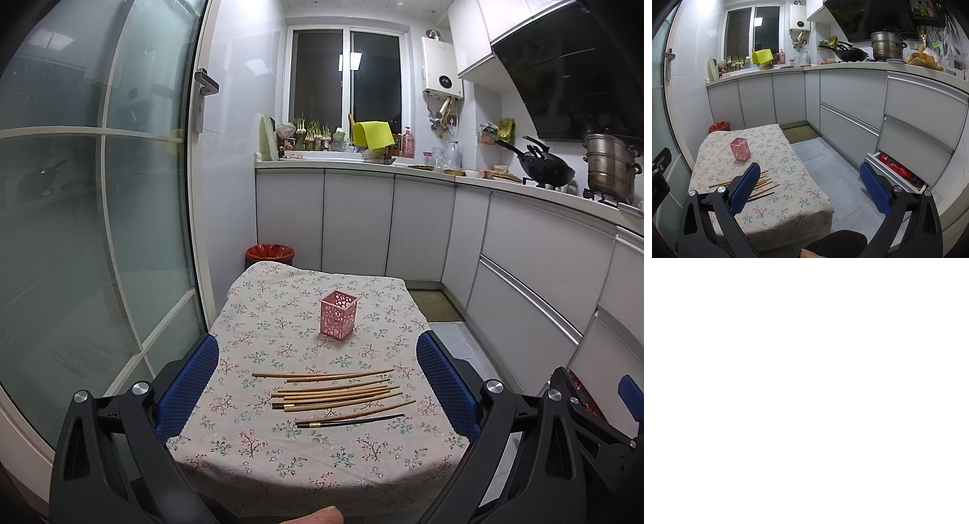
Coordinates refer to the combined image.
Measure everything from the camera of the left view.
Prompt: Work out how far the perforated pink plastic holder at [339, 313] is from the camera's viewpoint. I need it in inches. Answer in a sentence.
Response: The distance from the camera to the perforated pink plastic holder at [339, 313] is 23.6 inches.

Prompt: Pick the nearer of the surface at [328, 452] and the surface at [313, 76]. Answer in a sentence.
Response: Between the surface at [328, 452] and the surface at [313, 76], the one more in the foreground is the surface at [328, 452].

Prompt: What's the z-distance of the surface at [307, 181] from the camera? I need it in inches. Answer in a sentence.
Response: The surface at [307, 181] lies at roughly 53.7 inches from the camera.

Prompt: what is distance of the surface at [252, 376] to the camera
I need it in inches. Answer in a sentence.
Response: The picture puts the surface at [252, 376] at a depth of 19.4 inches.

Prompt: Check: the surface at [472, 195] nearer than 21 inches to camera?
Response: no

Prompt: What distance separates the surface at [374, 152] from the camera? I need it in inches. Answer in a sentence.
Response: The camera is separated from the surface at [374, 152] by 65.1 inches.

Prompt: Work out how far the surface at [238, 167] is from the camera's viewpoint. I need it in inches. Answer in a sentence.
Response: The surface at [238, 167] lies at roughly 43.4 inches from the camera.

